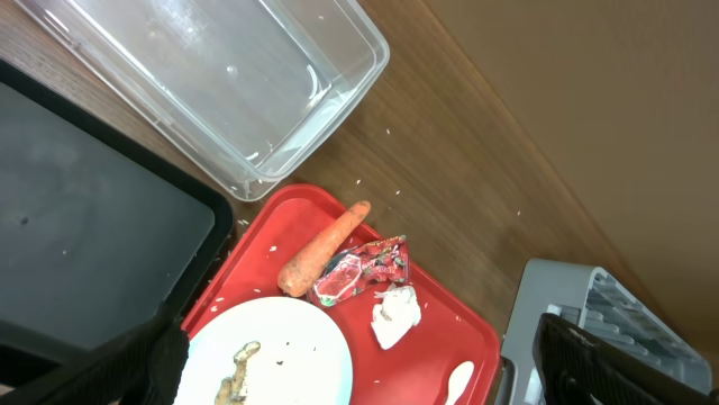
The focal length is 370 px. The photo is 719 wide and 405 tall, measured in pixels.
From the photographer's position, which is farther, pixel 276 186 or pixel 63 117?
pixel 276 186

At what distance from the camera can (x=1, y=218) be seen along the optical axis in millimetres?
272

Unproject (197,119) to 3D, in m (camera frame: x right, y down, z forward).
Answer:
(-0.157, -0.080, 0.347)

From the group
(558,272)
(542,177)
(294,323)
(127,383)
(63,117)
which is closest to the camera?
(127,383)

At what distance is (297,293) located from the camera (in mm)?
361

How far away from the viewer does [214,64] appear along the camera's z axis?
361mm

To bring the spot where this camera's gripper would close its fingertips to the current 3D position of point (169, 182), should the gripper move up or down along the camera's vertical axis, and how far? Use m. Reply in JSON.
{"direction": "up", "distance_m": 0.053}

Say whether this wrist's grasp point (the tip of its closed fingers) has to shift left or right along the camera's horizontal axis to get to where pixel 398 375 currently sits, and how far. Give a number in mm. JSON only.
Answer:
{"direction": "right", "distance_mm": 47}

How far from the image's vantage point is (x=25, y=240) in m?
0.277

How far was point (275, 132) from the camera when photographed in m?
0.390

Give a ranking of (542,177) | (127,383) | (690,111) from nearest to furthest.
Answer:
(127,383) < (690,111) < (542,177)

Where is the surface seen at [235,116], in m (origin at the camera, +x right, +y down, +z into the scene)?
(-0.128, -0.088, 0.369)

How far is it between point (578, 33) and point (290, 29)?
0.352m

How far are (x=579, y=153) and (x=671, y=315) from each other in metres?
0.561

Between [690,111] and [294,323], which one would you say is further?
[690,111]

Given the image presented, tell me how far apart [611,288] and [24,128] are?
725 millimetres

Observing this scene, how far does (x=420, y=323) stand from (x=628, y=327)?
0.456 meters

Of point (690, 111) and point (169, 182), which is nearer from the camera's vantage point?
point (169, 182)

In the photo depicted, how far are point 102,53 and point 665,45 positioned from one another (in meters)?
0.583

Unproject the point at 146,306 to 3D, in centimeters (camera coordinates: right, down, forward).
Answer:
(-18.6, 9.0, 31.4)

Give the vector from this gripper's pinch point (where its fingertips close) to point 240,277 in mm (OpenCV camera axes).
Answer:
(-117, 39, 263)

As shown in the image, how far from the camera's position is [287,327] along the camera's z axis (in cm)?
37.1

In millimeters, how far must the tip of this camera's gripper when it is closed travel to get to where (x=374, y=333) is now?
358

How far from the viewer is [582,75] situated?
492mm

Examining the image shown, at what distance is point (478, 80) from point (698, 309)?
28.42 inches

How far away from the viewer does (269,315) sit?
0.360 metres

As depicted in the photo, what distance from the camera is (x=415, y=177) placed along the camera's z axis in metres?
0.490
